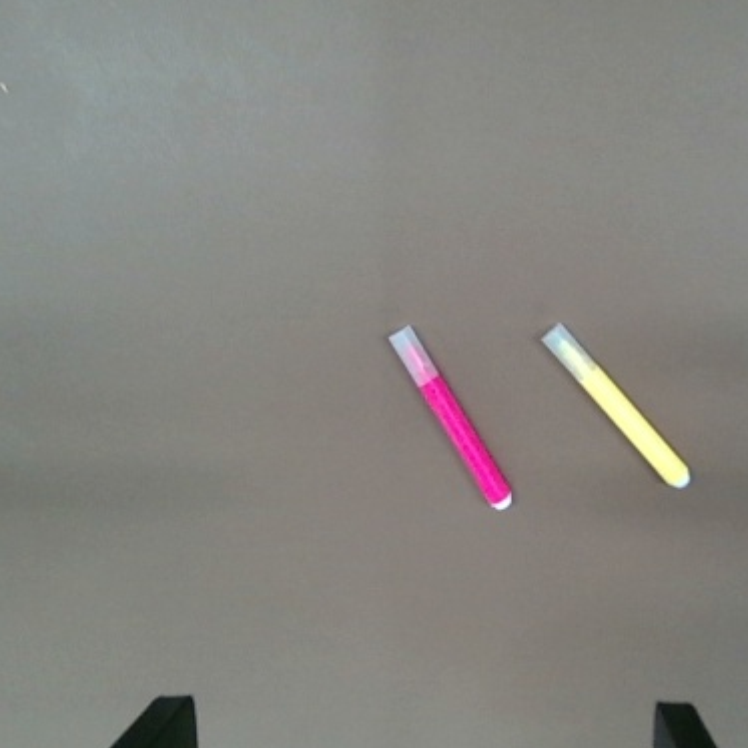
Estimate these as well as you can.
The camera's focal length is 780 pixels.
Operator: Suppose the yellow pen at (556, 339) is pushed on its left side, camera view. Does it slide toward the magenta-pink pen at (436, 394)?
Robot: No.
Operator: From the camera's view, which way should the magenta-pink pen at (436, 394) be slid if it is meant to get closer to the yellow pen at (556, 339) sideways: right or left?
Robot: Right.
